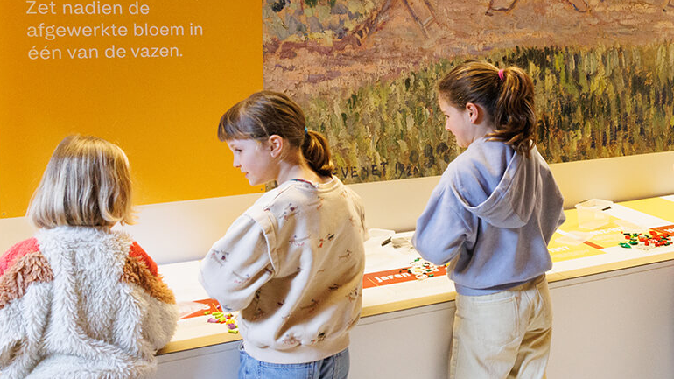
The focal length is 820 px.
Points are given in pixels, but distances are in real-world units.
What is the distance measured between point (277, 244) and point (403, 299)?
0.60m

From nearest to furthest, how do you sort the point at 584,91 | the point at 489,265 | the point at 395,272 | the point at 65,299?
1. the point at 65,299
2. the point at 489,265
3. the point at 395,272
4. the point at 584,91

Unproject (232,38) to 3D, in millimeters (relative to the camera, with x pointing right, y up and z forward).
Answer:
(-329, 481, 2623)

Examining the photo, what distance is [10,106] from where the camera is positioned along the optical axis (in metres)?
2.41

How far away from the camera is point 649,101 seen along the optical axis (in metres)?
3.43

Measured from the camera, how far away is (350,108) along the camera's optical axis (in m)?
2.86

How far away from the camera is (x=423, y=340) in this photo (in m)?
2.38

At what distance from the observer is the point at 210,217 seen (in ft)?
9.03

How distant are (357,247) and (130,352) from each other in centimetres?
58

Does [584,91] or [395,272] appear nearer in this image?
[395,272]

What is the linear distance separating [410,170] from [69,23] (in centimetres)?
126

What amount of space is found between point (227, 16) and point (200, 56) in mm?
153

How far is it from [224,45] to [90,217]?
0.92 m

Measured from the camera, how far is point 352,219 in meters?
2.05

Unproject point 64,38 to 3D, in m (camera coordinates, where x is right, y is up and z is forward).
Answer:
(-0.78, 0.44, 2.42)

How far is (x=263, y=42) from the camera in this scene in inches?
105

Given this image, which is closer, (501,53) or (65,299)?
(65,299)

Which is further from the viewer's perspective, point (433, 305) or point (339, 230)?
point (433, 305)

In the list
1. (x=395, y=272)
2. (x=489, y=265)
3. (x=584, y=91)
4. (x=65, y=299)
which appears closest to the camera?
(x=65, y=299)

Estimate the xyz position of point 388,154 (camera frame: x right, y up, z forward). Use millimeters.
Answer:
(186, 127, 2960)

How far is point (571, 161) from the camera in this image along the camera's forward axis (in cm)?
330

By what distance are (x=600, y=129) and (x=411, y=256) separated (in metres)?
1.09

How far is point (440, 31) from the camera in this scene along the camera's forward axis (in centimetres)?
295
